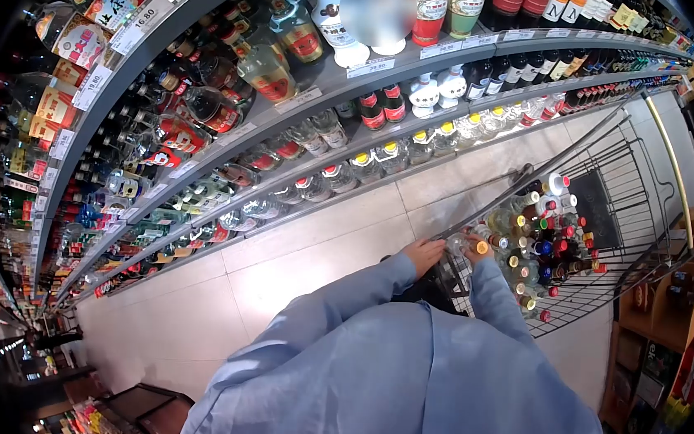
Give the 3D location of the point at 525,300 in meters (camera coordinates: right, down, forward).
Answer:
(0.460, 0.215, 0.510)

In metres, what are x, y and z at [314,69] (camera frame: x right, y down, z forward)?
(-0.073, -0.331, 0.498)

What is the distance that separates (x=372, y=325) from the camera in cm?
23.7

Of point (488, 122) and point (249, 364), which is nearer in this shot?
point (249, 364)

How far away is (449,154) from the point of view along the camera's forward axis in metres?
1.079

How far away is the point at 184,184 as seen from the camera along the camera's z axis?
629 mm

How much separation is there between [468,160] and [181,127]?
129.0cm

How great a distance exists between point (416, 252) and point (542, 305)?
46.2cm

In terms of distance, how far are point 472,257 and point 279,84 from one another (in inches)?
22.43

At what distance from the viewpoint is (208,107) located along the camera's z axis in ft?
1.459

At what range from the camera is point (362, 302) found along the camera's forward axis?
1.268 ft

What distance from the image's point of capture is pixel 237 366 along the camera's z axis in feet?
0.686

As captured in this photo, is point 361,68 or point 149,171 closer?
point 361,68

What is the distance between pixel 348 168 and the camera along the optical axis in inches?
43.08

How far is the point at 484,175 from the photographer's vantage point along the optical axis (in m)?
1.182

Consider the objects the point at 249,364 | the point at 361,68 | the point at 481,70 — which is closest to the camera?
the point at 249,364

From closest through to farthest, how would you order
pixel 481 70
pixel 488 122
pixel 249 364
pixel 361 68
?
pixel 249 364 < pixel 361 68 < pixel 481 70 < pixel 488 122

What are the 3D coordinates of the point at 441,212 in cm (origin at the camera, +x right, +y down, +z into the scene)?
(47.0, -2.1, 120.3)

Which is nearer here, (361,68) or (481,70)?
(361,68)

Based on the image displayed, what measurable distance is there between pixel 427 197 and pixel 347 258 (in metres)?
0.521

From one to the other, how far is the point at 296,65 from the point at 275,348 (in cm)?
54.5

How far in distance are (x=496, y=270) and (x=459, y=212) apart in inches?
29.84

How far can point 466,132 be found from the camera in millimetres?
944
